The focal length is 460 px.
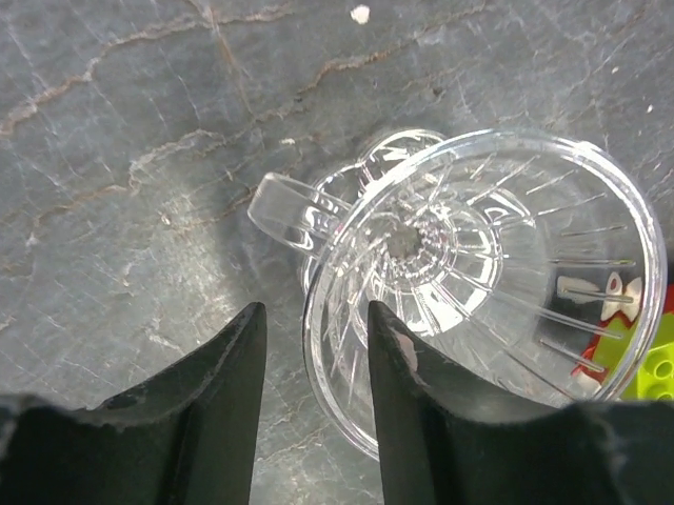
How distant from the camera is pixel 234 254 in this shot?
0.19 m

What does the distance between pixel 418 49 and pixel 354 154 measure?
4.7 cm

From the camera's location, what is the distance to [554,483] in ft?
0.12

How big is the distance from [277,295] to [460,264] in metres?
0.08

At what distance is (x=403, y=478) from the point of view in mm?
83

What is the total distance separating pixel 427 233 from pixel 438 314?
0.135 feet

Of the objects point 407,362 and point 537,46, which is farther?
point 537,46

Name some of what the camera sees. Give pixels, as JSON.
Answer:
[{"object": "clear dripper", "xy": [499, 263]}]

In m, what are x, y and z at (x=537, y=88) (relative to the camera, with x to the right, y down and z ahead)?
(0.084, -0.069, 0.194)

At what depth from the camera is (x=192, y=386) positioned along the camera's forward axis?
0.262 ft

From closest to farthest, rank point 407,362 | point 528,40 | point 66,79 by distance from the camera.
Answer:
point 407,362 < point 66,79 < point 528,40

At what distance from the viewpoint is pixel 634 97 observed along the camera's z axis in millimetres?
202

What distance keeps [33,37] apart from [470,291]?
19.9cm

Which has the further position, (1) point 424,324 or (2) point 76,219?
(1) point 424,324

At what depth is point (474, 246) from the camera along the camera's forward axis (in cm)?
19.7

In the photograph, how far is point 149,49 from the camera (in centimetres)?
16.5

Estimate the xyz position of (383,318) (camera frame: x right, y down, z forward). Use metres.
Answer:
(0.012, 0.018, 0.124)

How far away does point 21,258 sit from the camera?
0.588 feet
